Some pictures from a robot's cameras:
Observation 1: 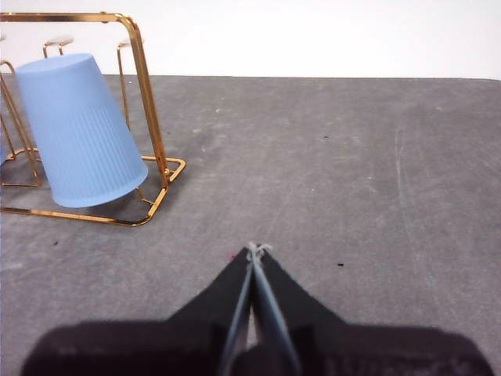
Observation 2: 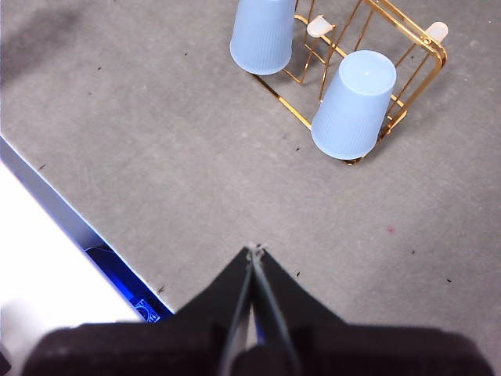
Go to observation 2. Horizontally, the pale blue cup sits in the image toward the right.
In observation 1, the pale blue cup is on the left.
